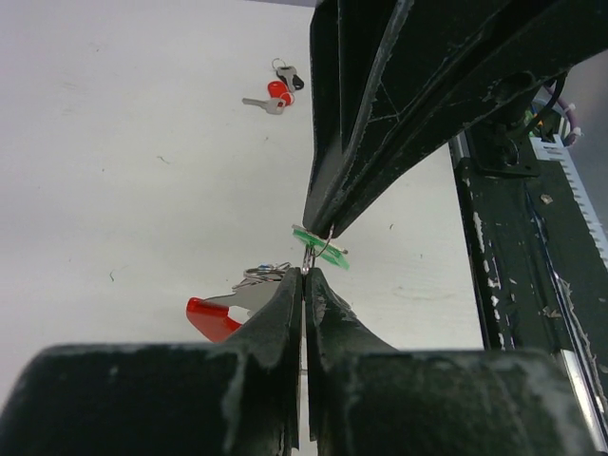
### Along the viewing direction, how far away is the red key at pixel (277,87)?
around 454 mm

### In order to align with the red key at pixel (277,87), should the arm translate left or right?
left

